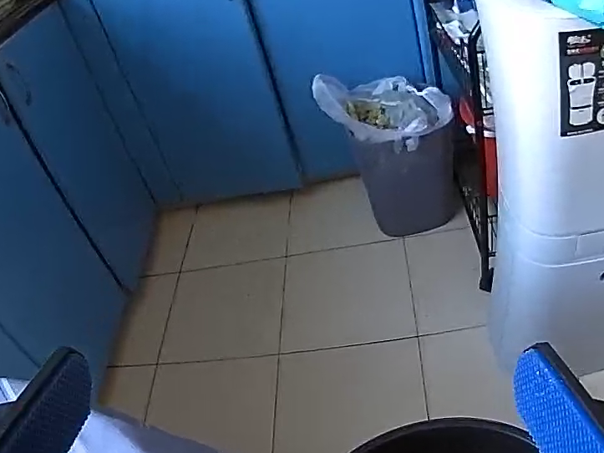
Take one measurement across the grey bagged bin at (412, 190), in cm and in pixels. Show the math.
Actual span ~ 20.7 cm
Opposite edges: (365, 187), (452, 175)
Span in the image = sqrt((452 - 365)**2 + (187 - 175)**2) = 88 px
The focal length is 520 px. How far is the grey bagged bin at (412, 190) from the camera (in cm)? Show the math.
Distance = focal length * actual span / span in the image = 520 * 20.7 / 88 = 122.3 cm
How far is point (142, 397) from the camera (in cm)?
107.4
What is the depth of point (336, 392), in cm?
98.5
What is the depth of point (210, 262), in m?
1.375
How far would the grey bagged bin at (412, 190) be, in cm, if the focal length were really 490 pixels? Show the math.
Distance = focal length * actual span / span in the image = 490 * 20.7 / 88 = 115.3 cm
